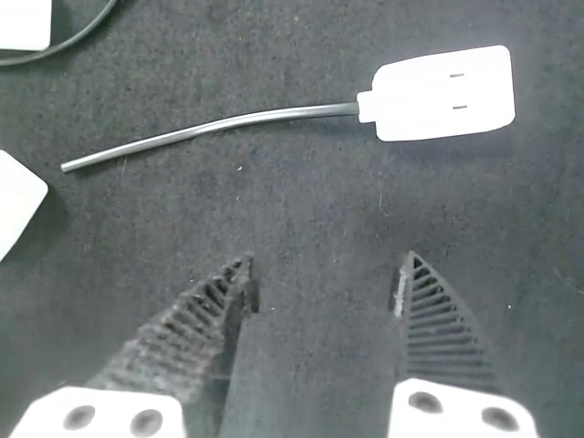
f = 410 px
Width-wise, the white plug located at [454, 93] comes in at 31 millimeters.
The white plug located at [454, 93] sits 156 millimeters from the camera.
